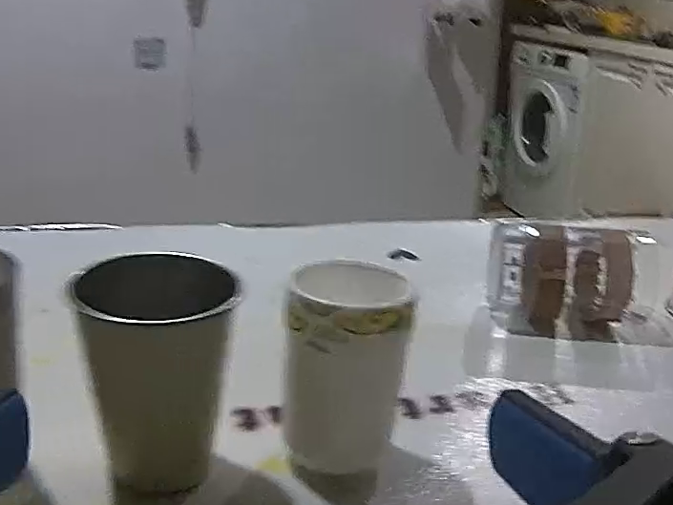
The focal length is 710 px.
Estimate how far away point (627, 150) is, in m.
2.405
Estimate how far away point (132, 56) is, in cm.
125.4
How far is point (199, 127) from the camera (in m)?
1.311
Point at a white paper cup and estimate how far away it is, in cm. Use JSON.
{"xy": [347, 310], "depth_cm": 31.6}
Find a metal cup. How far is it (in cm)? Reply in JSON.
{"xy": [145, 406], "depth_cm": 31.6}
